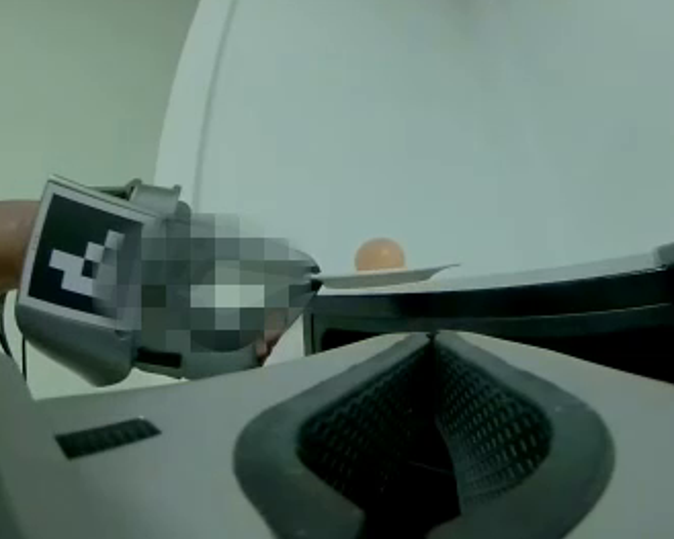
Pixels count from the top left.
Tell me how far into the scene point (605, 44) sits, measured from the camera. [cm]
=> 49.6 centimetres.
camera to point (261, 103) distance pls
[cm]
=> 77.2 centimetres.
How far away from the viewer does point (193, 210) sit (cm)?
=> 72.4 centimetres.
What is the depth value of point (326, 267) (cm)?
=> 78.9 centimetres.
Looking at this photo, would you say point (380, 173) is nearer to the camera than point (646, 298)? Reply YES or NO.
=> NO.
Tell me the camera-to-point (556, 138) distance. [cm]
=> 73.2 centimetres.
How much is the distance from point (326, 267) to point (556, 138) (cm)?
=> 79.3 centimetres.
